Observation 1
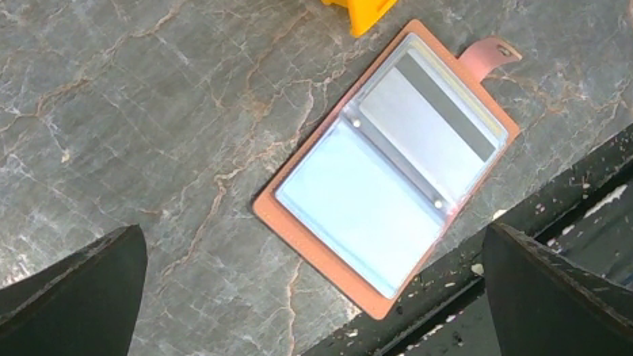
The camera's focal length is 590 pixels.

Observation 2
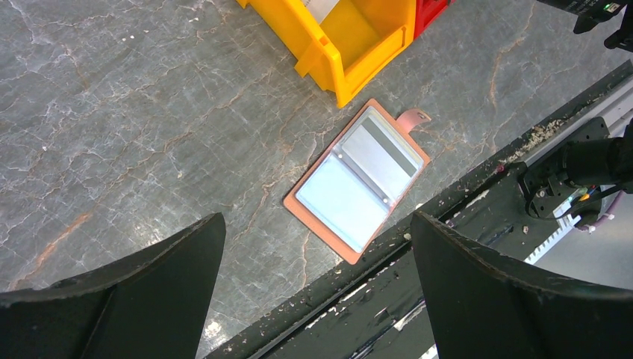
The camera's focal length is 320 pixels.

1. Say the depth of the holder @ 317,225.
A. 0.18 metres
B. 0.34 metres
B.
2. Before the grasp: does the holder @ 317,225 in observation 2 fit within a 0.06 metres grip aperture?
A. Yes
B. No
B.
